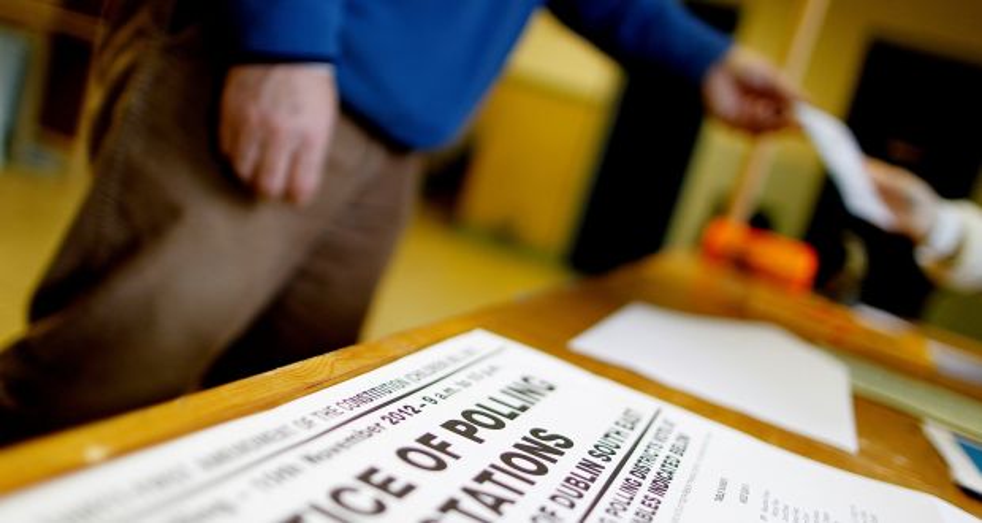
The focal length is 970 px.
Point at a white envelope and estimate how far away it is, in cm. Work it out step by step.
Location: (844, 165)
Endpoints: (802, 102), (887, 230)
Apparent span = sqrt((887 - 802)**2 + (230 - 102)**2) = 154 px
Physical span ~ 15.8 cm
Depth = focal length * physical span / apparent span = 970 * 15.8 / 154 = 99.5 cm
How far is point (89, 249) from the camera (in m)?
0.708
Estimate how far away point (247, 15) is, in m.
0.686
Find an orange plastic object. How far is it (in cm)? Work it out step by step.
Location: (762, 252)
Endpoints: (704, 232), (816, 271)
Apparent span = sqrt((816 - 704)**2 + (271 - 232)**2) = 119 px
Physical span ~ 18.3 cm
Depth = focal length * physical span / apparent span = 970 * 18.3 / 119 = 149.2 cm
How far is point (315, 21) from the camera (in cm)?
69.1
